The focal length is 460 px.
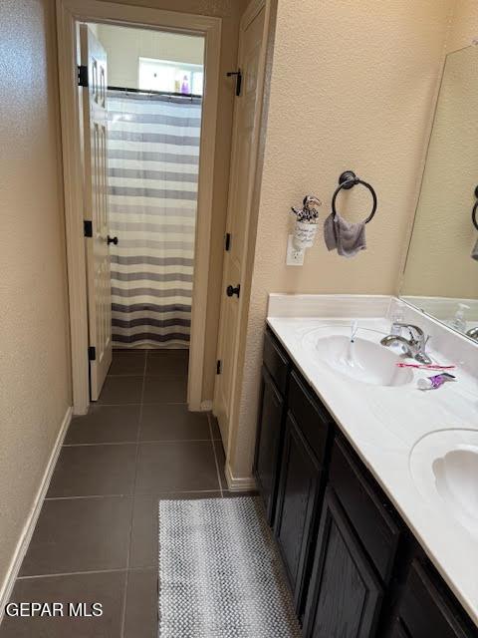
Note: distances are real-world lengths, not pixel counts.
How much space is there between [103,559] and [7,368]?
0.85 meters

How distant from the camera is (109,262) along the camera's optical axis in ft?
10.5

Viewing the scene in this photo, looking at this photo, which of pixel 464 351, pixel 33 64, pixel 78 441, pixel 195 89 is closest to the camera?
pixel 464 351

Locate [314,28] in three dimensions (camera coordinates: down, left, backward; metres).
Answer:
(-1.02, -0.27, -1.62)

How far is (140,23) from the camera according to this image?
2.21 metres

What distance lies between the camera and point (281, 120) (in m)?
1.69

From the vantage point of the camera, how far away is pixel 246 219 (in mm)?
1979

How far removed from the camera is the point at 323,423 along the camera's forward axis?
1.31m

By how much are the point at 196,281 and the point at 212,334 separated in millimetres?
349

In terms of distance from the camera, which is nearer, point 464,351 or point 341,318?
point 464,351

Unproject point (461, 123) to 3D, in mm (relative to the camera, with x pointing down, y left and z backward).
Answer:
(-714, -812, -1669)

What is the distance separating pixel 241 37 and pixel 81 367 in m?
1.97

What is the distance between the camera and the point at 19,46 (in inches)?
65.4

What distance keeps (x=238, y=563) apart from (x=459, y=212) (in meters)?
1.60

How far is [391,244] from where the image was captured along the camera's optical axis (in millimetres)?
1941

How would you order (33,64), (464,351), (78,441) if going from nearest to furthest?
(464,351), (33,64), (78,441)

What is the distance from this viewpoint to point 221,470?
2.38 m

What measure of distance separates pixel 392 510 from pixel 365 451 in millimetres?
142

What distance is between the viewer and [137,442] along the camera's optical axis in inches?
100

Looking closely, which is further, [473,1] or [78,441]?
[78,441]

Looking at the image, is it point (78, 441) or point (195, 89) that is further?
point (195, 89)

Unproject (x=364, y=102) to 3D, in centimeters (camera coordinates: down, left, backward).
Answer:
(-82, -48, -173)

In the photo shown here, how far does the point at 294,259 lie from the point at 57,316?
4.21 ft
